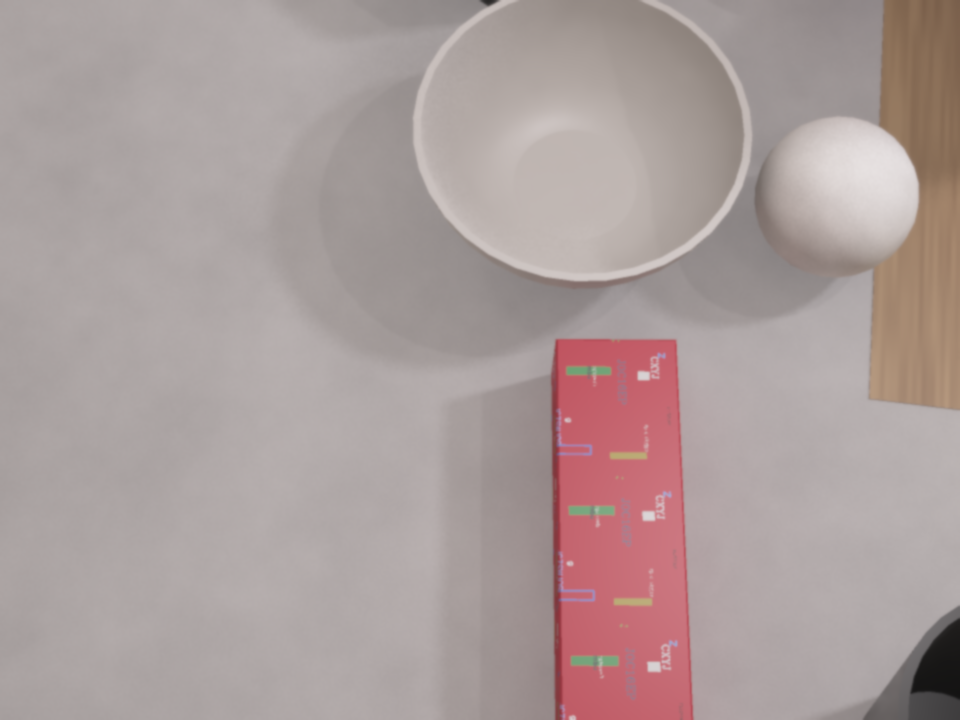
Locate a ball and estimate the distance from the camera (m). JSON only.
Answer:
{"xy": [836, 197], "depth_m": 0.547}

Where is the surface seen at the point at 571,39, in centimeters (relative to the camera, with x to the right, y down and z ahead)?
(3.8, -13.3, 60.8)

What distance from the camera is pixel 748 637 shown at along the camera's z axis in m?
0.547

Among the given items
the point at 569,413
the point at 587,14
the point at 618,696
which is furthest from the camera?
the point at 587,14

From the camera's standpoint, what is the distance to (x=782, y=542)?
56.0 centimetres

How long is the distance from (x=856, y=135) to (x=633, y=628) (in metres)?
0.204

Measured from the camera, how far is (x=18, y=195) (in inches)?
24.14

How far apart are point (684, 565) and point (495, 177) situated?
0.187 m

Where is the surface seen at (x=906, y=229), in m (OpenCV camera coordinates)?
(0.163, -0.050, 0.562)

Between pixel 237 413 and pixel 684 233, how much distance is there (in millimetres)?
190

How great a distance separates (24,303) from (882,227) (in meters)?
0.340

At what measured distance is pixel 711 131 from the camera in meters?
0.592

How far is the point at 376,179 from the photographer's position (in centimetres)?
61.6

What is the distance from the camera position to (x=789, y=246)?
56.5cm

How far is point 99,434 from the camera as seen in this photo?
0.575m

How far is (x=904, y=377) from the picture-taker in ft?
1.915

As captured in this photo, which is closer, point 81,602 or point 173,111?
point 81,602

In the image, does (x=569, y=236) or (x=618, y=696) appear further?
(x=569, y=236)
